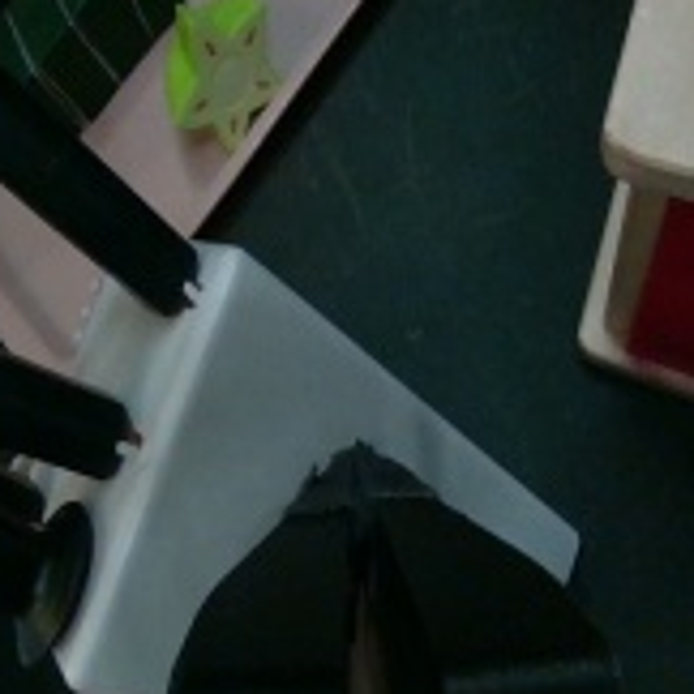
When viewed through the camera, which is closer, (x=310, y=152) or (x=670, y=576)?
(x=670, y=576)

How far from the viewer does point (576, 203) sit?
26.8 cm

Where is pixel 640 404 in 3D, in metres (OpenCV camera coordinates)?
(0.104, 0.016, 0.243)

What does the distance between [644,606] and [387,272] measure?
13.4 centimetres

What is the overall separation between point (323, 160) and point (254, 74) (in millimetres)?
44

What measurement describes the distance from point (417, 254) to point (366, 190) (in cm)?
3.4

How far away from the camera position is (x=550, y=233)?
0.267 meters

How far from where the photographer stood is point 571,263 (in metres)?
0.262

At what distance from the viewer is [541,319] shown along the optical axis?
25.9 centimetres

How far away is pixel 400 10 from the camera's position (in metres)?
0.314

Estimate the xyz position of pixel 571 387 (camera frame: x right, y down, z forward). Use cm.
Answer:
(8.2, 1.1, 25.0)

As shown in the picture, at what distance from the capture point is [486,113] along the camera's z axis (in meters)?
0.288

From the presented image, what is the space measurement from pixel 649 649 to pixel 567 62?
0.175m

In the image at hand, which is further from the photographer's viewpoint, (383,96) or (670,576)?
(383,96)

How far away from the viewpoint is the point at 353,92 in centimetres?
30.9

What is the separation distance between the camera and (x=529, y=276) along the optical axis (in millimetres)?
265
